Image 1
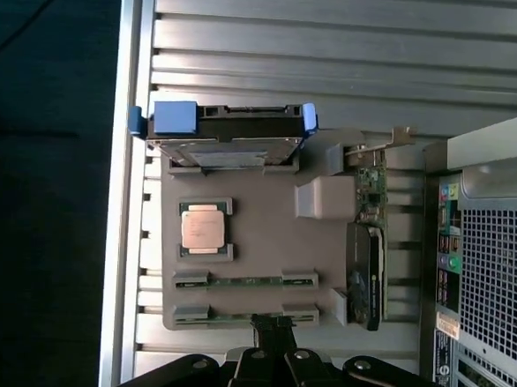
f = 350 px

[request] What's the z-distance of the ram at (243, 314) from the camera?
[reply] 0.360 metres
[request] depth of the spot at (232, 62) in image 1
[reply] 0.384 metres
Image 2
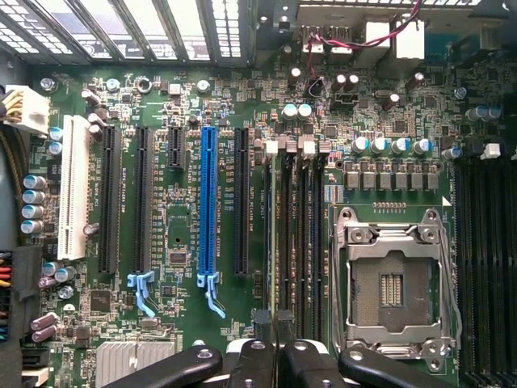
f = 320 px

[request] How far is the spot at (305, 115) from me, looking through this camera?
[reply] 0.201 metres
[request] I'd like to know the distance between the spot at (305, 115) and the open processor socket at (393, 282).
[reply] 0.120 metres
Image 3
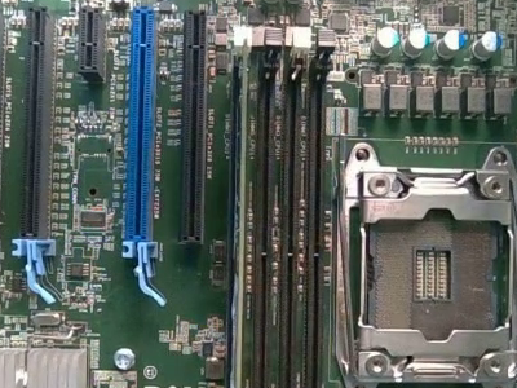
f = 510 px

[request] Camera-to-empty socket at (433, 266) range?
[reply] 0.207 metres
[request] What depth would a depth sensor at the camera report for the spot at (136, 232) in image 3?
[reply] 0.194 metres
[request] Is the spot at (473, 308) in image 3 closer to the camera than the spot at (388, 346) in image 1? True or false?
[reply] true
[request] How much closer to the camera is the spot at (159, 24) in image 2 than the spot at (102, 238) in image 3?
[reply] 0.033 metres
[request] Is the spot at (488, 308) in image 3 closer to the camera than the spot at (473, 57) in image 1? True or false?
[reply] true
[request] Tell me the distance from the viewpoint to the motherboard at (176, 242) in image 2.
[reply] 0.203 metres
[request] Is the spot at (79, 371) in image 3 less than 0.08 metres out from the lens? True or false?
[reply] false
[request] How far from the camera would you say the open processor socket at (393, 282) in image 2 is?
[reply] 0.203 metres
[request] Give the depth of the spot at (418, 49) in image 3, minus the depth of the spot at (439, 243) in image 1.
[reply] -0.146 metres
